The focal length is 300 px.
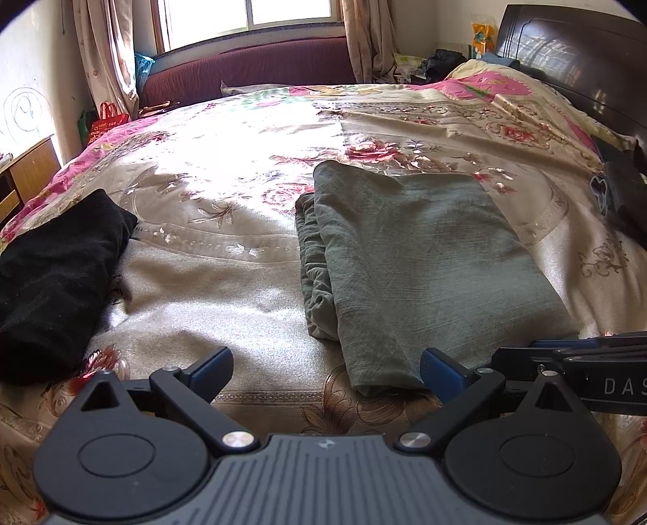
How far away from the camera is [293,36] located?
167.4 centimetres

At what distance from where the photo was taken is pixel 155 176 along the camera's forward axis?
0.422 metres

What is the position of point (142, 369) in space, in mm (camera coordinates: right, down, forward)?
(-122, 58, 168)

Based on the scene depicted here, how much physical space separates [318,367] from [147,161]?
0.554 metres

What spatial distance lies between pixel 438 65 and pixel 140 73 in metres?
2.073

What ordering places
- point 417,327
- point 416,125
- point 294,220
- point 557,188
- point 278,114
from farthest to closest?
point 278,114 → point 416,125 → point 557,188 → point 294,220 → point 417,327

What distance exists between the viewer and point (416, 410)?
142mm

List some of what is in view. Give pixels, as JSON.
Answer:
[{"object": "maroon window seat", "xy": [250, 76]}, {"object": "black garment", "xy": [53, 282]}]

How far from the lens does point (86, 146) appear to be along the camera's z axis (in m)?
1.613

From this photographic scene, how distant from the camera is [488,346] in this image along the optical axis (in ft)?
0.527

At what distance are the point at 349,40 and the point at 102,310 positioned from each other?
225.1 centimetres

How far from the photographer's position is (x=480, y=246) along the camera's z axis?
0.239m

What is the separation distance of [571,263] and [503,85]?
0.893 meters

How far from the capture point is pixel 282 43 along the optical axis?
1.637 m

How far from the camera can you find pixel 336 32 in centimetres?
167.3

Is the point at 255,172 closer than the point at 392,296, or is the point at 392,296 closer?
the point at 392,296

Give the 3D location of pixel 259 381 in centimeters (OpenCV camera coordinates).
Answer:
(-3.8, 5.6, 16.1)

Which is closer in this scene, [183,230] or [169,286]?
[169,286]
